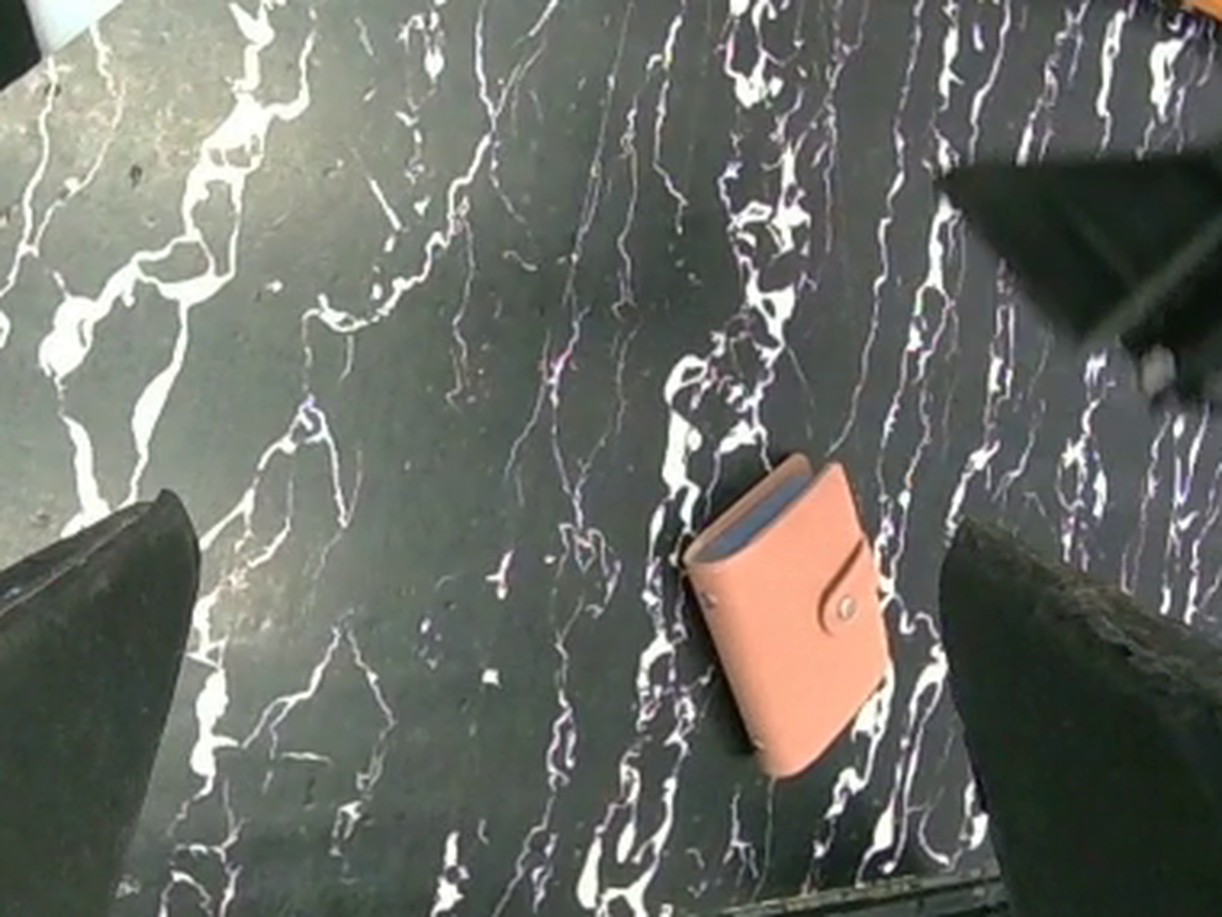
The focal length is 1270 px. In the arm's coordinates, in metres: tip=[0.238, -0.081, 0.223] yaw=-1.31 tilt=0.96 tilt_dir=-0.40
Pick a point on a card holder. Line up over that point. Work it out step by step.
Card holder: at (786, 587)
Spot straight below the gripper: (11, 326)
Error right in the picture ~ 0.259 m
Error up in the picture ~ -0.119 m
Picture right, in the arm's axes = (cos(yaw), sin(yaw)) = (cos(-1.31), sin(-1.31)) = (0.258, -0.966)
Picture up, in the arm's axes = (-sin(yaw), cos(yaw)) = (0.966, 0.258)
Move = error right * picture right + error up * picture up = 0.259 * (0.258, -0.966) + (-0.119) * (0.966, 0.258) = (-0.048, -0.281) m
New position = tip + move = (0.238, -0.081) + (-0.048, -0.281) = (0.190, -0.362) m
Distance to move = sqrt((-0.048)**2 + (-0.281)**2) = 0.285 m
Lined up before moving (within 0.02 m)? 0.285 >= 0.02, so no
